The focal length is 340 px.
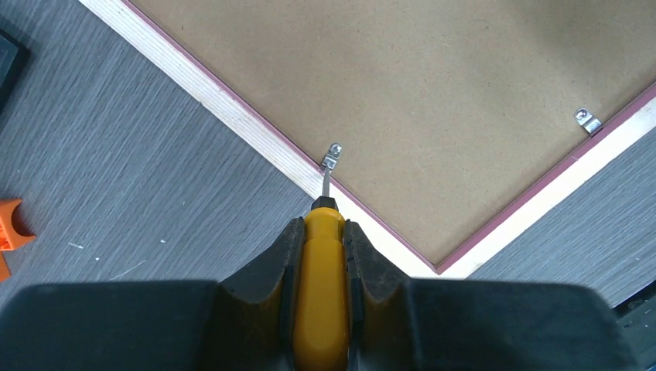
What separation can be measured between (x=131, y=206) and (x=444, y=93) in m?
0.223

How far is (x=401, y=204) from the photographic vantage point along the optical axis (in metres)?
0.220

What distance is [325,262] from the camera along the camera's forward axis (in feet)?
0.341

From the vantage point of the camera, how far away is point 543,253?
0.238 meters

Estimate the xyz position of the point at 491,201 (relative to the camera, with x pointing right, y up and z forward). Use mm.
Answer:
(107, -9, 217)

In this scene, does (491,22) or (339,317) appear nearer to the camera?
(339,317)

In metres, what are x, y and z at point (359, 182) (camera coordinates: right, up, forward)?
(0.020, 0.004, 0.217)

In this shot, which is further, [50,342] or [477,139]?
[477,139]

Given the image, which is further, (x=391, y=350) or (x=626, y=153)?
(x=626, y=153)

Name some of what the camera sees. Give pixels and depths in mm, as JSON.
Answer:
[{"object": "small metal clip", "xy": [331, 158], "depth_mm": 212}, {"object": "yellow-handled screwdriver", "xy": [322, 294], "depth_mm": 92}]

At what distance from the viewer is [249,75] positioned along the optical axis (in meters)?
0.197

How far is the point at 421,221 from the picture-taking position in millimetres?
224

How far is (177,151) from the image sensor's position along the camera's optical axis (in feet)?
0.729

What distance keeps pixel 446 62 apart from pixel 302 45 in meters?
0.083

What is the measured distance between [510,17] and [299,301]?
0.186 meters

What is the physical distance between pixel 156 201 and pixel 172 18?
120mm

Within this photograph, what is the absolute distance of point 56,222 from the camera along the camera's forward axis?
243mm

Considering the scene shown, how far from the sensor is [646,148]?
21.1 cm
